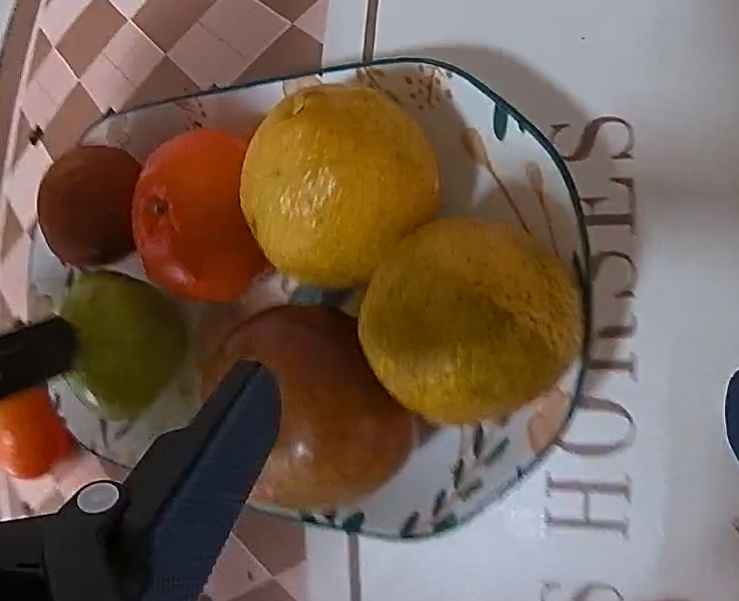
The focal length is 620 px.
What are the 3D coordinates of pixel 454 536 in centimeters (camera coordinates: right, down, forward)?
(2.7, 8.5, 21.0)

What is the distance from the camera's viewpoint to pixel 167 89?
0.940 ft

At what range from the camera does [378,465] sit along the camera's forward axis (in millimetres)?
173

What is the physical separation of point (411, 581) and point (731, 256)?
16.2 centimetres

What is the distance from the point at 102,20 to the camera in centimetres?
32.4

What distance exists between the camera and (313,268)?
17.4cm

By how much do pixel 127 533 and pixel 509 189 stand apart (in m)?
0.148

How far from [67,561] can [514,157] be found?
15.8 cm

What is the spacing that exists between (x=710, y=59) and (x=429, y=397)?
0.462 feet

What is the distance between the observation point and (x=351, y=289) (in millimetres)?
184

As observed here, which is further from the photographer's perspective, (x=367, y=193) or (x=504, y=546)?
(x=504, y=546)

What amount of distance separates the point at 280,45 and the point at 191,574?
8.89 inches

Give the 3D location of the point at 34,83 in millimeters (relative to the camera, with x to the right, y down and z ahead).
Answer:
(-235, -132, 358)

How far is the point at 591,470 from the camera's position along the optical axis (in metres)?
0.187

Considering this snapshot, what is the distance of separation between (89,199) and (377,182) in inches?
5.42

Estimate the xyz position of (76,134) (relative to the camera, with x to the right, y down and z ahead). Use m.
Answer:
(-0.176, -0.087, 0.325)

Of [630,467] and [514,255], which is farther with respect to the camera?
[630,467]

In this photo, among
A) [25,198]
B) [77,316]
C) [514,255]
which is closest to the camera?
[514,255]

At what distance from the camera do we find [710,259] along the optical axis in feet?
0.558

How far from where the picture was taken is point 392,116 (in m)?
0.165

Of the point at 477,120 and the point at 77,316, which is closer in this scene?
the point at 477,120

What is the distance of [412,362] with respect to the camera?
148 millimetres

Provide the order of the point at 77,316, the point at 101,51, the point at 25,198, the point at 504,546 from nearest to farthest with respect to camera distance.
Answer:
1. the point at 504,546
2. the point at 77,316
3. the point at 101,51
4. the point at 25,198
